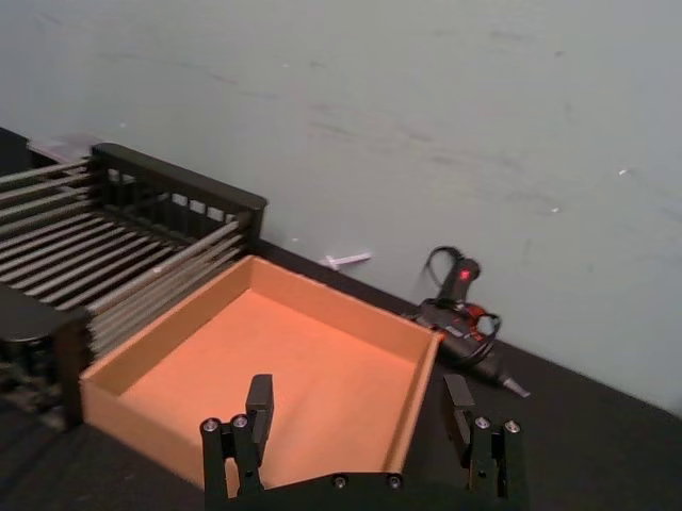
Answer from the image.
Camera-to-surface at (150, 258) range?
~423 mm
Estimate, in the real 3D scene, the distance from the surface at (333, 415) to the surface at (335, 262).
~222 mm
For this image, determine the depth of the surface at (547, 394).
~401 mm
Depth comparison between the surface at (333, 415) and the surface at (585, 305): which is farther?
The surface at (585, 305)
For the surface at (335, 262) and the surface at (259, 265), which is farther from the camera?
The surface at (335, 262)
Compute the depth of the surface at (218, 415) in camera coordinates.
~299 mm
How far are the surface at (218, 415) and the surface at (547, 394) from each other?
~303 mm
